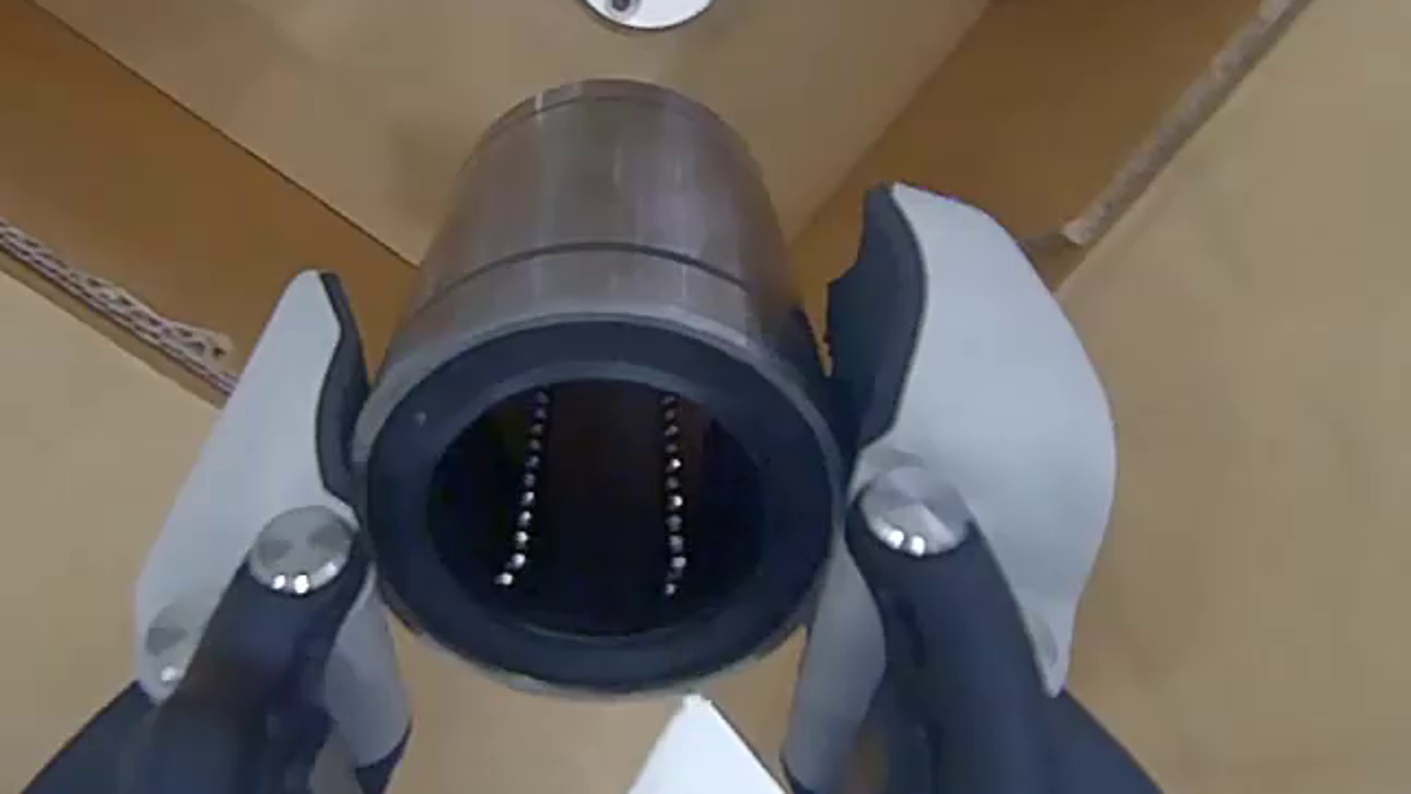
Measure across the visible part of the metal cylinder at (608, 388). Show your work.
Physical size ~ 4.2 cm
Edges: (372, 388), (823, 388)
Apparent size = 823 - 372 = 451 px
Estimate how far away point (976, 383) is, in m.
0.094
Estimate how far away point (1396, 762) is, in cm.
19.6
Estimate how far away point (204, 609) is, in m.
0.086
